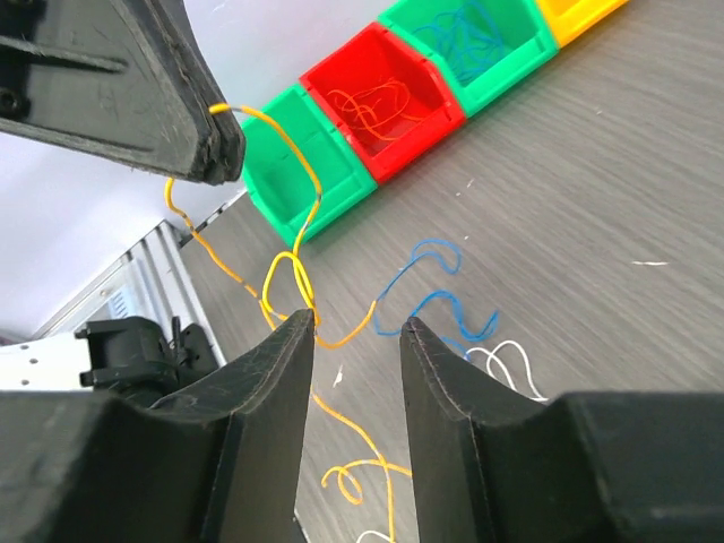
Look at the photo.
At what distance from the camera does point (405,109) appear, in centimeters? 55.7cm
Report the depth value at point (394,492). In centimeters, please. 36.6cm
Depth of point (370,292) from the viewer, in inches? 18.2in
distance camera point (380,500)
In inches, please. 14.4in
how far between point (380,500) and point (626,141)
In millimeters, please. 397mm
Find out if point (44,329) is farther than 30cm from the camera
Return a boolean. true
